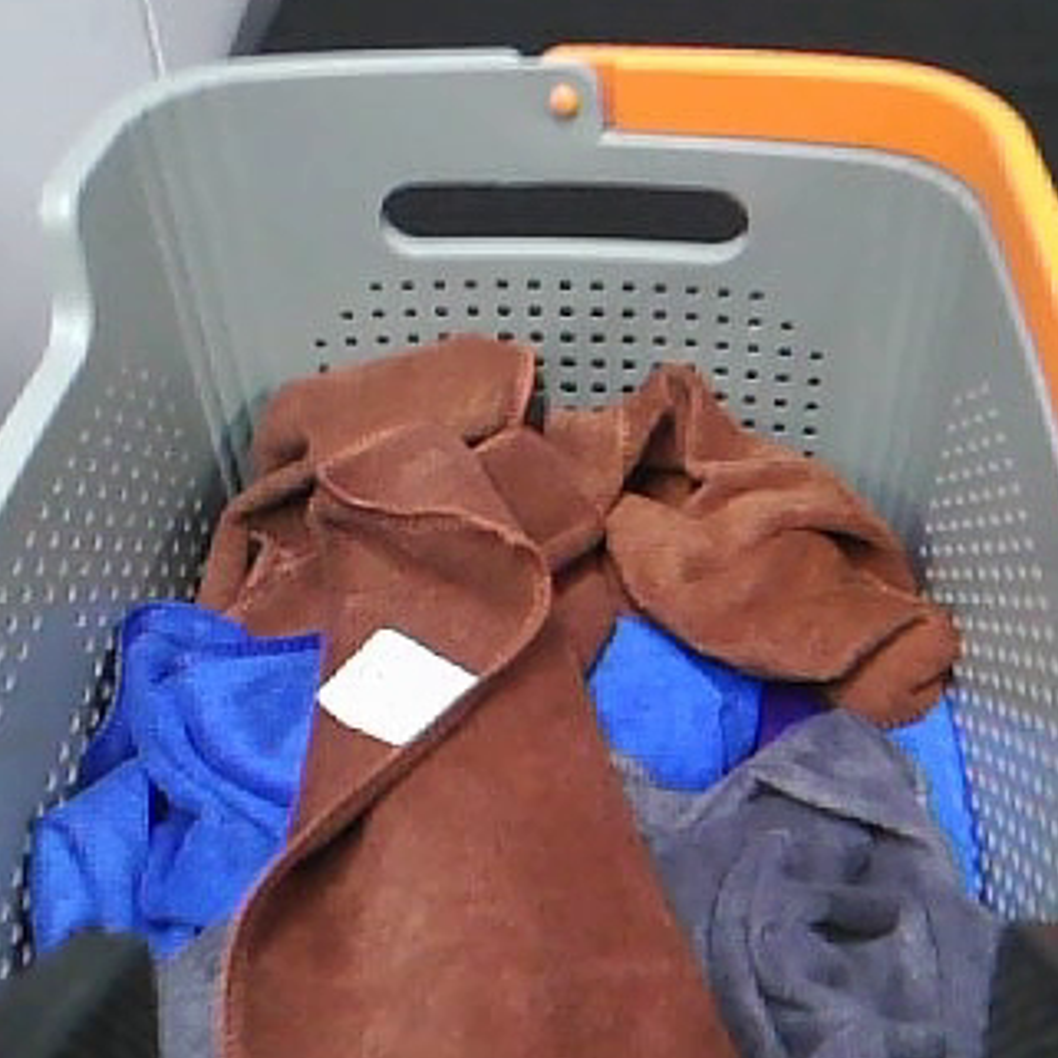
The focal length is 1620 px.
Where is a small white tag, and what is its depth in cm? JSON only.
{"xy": [397, 690], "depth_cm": 40.8}
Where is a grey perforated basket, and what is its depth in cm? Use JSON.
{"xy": [173, 258], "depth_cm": 49.1}
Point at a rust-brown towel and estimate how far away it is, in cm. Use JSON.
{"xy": [489, 884], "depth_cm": 37.2}
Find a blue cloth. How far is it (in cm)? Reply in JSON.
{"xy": [192, 772], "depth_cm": 43.3}
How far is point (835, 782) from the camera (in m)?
0.443
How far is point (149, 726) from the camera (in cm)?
44.3
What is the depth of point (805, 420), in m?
0.542
